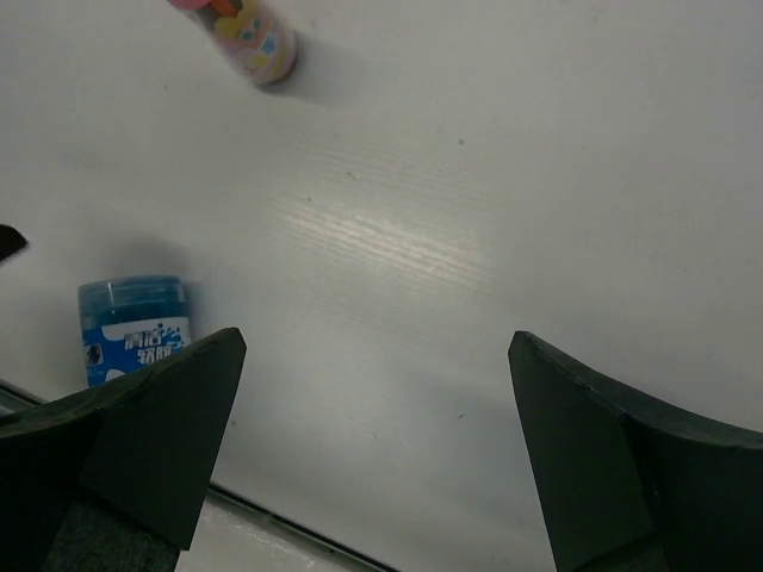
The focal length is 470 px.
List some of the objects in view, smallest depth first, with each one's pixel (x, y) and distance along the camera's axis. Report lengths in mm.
1. blue plastic jar: [128, 324]; 287 mm
2. pink cartoon bottle: [261, 47]; 296 mm

